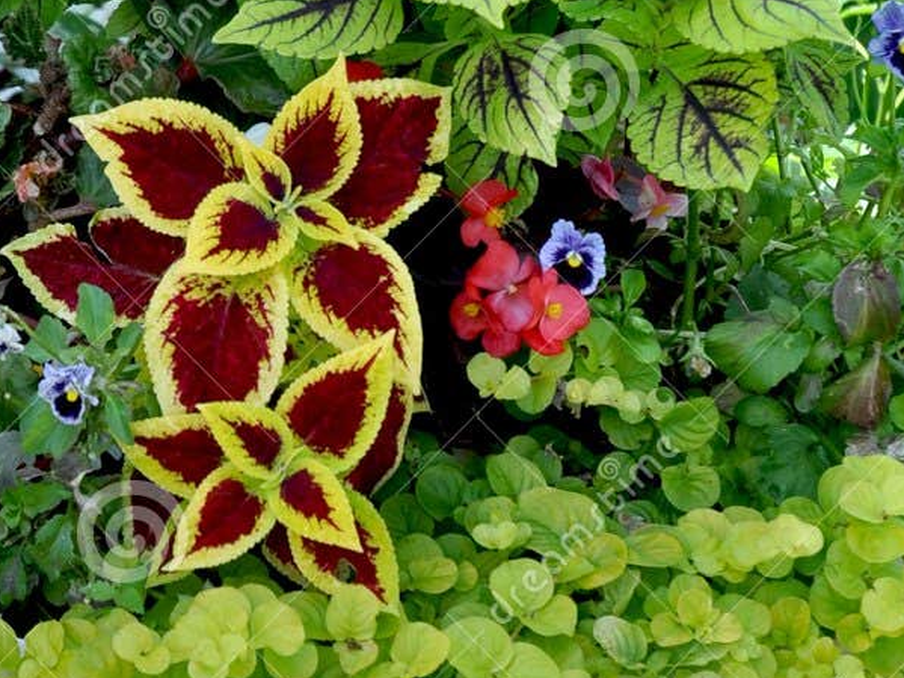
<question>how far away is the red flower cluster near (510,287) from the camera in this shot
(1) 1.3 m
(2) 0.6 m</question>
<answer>1</answer>
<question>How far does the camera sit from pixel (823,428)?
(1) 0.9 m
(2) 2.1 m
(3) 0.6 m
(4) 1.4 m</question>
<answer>4</answer>
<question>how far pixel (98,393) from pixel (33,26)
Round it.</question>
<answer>0.2 m</answer>
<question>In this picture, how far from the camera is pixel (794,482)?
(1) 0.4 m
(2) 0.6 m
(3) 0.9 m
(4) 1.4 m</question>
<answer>4</answer>
